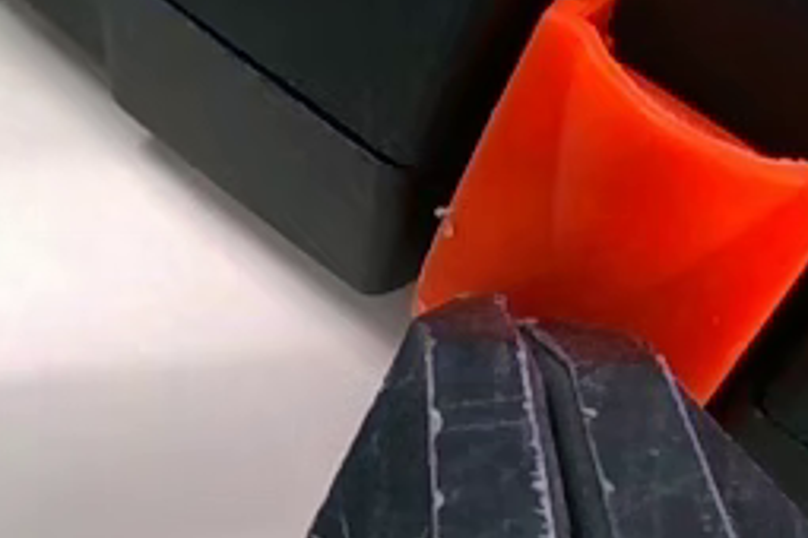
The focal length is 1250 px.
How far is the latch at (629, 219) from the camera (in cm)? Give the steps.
Real span ≈ 2.5 cm
Edge pixels: (484, 129), (774, 310)
Apparent span = √((774 - 484)² + (310 - 129)²) = 342 px
Distance from the camera = focal length × real span / apparent span = 1250 × 2.5 / 342 = 9.1 cm
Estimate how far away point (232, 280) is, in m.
0.131
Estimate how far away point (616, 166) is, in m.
0.086
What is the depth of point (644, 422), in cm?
7.7
